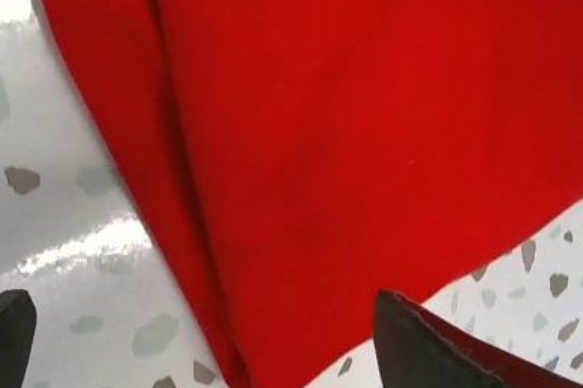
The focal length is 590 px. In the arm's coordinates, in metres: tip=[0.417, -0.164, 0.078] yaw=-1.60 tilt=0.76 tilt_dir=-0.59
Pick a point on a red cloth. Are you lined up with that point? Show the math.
Red cloth: pixel (358, 59)
Where the gripper would land if lowered vertically: (125, 240)
Gap right in the image ≈ 0.086 m
Gap up in the image ≈ 0.062 m
Image right, in the arm's axes = (cos(yaw), sin(yaw)) = (cos(-1.60), sin(-1.60)) = (-0.029, -1.000)
Image up, in the arm's axes = (-sin(yaw), cos(yaw)) = (1.000, -0.029)
Move = gap right × image right + gap up × image up = 0.086 × (-0.029, -1.000) + 0.062 × (1.000, -0.029) = (0.060, -0.088) m
Target = tip + move = (0.417, -0.164) + (0.060, -0.088) = (0.477, -0.252) m
Length of the move = √(0.060² + (-0.088)²) = 0.107 m
Lined up (within 0.02 m)? 0.107 ≥ 0.02, so no
